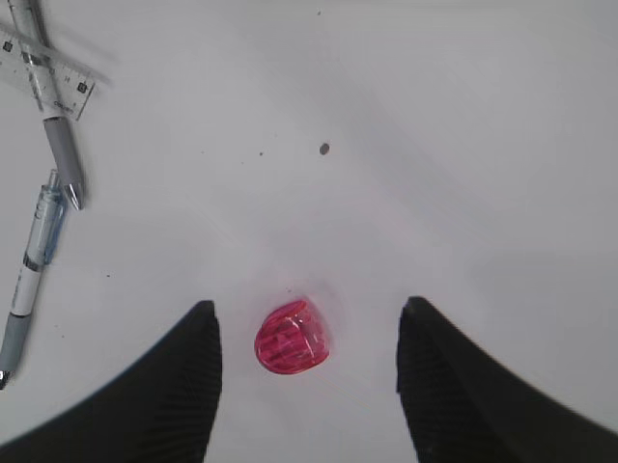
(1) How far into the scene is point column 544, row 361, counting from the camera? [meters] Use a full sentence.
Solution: Measured from the camera, point column 544, row 361 is 0.278 meters away.
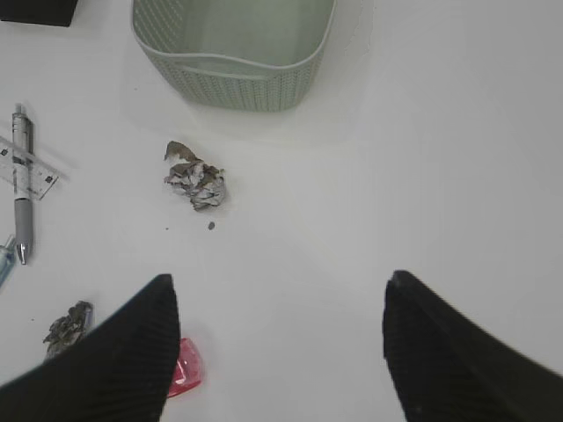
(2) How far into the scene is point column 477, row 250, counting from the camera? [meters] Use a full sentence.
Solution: Measured from the camera, point column 477, row 250 is 0.359 meters away.
